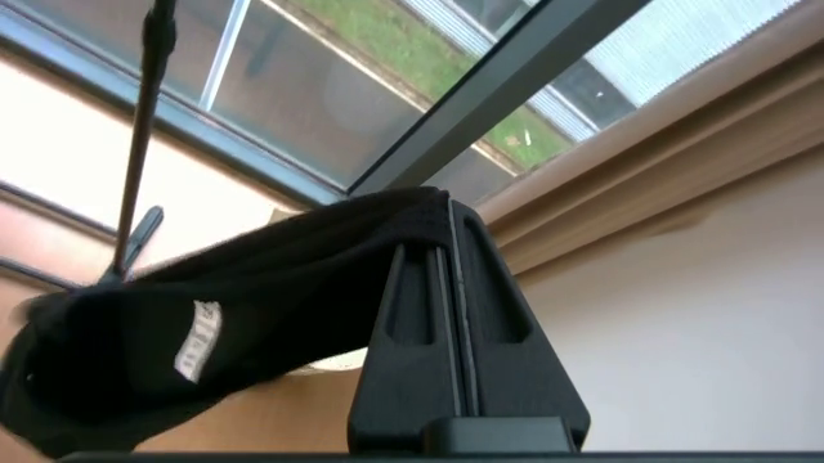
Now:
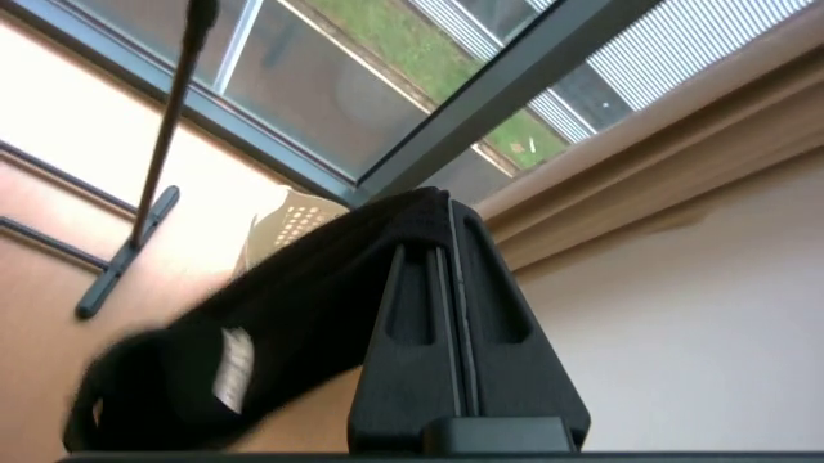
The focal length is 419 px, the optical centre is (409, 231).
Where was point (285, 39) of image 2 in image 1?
[270, 44]
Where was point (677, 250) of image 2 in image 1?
[686, 251]
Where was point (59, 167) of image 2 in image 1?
[35, 193]
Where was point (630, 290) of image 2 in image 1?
[637, 294]
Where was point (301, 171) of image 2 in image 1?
[290, 183]
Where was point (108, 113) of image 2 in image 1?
[85, 133]
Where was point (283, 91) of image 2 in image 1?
[268, 101]
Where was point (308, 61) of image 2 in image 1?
[291, 68]
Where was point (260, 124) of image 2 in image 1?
[246, 135]
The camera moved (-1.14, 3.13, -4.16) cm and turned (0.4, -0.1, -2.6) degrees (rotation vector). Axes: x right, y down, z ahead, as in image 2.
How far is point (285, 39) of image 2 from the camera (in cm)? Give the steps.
Same point in image 1: (270, 44)
Lens distortion: small
Corrected for the turn = (270, 44) rotated by (-0.4, 0.1, 2.6) degrees = (280, 42)
Shift in x = 280 - 285 = -5 px, too small to triangulate
Depth ≈ 101.4 cm
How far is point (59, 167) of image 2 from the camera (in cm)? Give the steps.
Same point in image 1: (35, 193)
Lens distortion: too large to triangulate
Depth ≈ 93.5 cm
